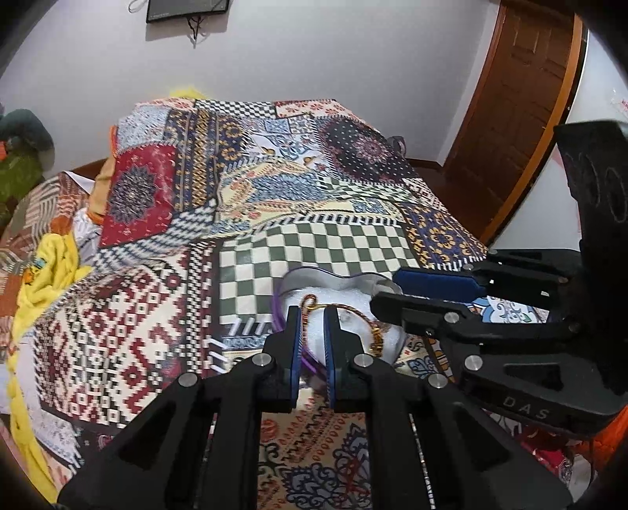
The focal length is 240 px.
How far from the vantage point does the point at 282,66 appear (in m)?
0.983

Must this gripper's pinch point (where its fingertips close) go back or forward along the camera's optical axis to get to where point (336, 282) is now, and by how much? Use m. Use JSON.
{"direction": "forward", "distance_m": 0.048}

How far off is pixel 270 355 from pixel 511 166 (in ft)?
6.336

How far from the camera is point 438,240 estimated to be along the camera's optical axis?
0.972 ft

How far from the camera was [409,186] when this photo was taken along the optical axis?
1.788 feet

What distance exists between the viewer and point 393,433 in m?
0.046

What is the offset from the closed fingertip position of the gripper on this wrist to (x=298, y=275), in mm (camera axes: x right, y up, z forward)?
(-11, 19, 39)

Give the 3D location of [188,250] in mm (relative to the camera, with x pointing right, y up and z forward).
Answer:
(-115, 2, 199)

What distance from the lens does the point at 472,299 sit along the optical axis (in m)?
0.111

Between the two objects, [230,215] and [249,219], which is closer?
[249,219]

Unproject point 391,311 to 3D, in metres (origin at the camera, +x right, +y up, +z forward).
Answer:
(0.040, -0.030, 0.118)

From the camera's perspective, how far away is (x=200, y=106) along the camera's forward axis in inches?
19.63

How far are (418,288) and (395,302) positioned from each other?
0.102 feet

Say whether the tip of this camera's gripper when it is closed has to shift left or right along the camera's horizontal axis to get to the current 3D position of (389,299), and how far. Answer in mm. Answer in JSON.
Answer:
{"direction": "right", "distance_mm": 39}

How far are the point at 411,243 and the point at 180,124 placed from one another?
19.29 inches

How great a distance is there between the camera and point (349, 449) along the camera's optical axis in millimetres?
112

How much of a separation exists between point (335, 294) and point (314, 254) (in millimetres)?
56

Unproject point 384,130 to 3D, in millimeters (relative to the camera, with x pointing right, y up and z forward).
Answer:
(500, 886, 1529)

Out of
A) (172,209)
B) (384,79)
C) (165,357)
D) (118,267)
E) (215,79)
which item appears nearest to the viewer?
(165,357)

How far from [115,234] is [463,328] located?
480 millimetres

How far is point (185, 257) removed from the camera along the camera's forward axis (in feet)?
0.630

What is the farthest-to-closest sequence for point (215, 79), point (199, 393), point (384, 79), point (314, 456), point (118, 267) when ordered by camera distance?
point (384, 79), point (215, 79), point (118, 267), point (314, 456), point (199, 393)

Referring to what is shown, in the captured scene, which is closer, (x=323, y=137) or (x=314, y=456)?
(x=314, y=456)

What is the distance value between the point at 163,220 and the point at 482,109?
213.8 cm

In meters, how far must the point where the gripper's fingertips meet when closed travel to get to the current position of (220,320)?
0.080

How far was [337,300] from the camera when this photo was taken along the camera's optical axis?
171mm

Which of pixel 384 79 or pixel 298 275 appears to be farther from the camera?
pixel 384 79
